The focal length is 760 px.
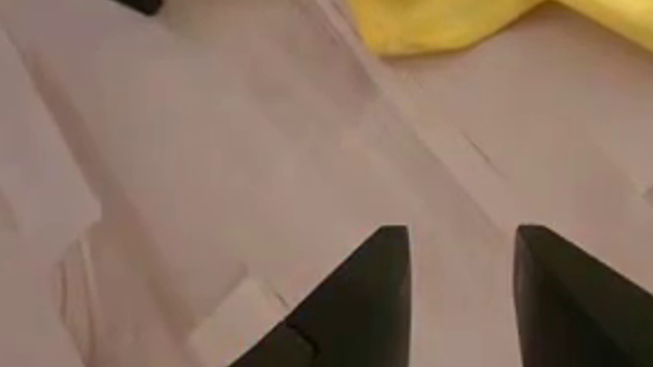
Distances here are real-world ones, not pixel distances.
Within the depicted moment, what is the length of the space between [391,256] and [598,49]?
207 millimetres

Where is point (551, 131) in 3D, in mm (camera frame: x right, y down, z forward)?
(84, -19, 272)

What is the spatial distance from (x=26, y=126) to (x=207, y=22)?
0.393 feet

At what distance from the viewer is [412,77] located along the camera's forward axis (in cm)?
30.6

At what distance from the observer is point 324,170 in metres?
0.318

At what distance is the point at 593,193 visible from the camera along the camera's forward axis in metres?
0.260

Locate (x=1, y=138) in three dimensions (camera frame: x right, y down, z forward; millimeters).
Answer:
(-172, -25, 421)

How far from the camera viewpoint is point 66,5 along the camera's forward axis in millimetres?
420

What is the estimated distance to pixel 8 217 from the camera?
15.98 inches

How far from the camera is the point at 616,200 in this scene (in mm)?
256

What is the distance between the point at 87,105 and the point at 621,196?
0.878 feet

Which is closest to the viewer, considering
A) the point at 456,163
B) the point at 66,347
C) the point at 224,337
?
the point at 456,163

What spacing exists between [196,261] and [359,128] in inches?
3.70

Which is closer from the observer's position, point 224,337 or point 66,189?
point 224,337

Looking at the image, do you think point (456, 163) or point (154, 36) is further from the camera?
point (154, 36)

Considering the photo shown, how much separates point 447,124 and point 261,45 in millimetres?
103

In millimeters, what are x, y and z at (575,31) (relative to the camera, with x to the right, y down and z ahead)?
(95, -58, 275)

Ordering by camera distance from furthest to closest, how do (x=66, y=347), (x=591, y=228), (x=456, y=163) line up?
(x=66, y=347), (x=456, y=163), (x=591, y=228)

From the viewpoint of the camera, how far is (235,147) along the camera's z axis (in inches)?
13.53

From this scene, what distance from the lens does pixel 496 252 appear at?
275 mm

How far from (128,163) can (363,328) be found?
1.034 feet

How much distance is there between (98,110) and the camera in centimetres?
39.0
